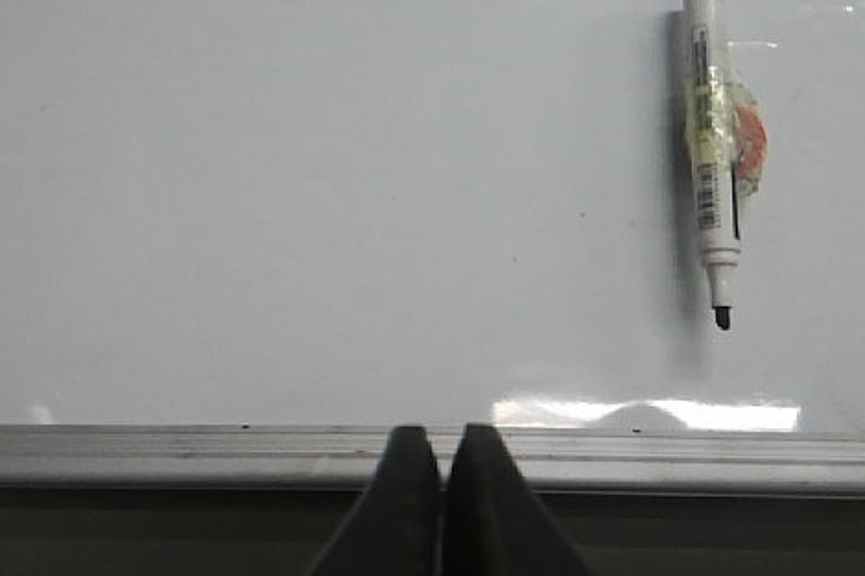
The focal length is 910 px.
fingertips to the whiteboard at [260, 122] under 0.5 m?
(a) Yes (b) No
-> a
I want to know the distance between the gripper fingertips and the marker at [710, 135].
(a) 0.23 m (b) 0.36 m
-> a
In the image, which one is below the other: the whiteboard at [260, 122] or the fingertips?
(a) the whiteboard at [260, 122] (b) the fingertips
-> b
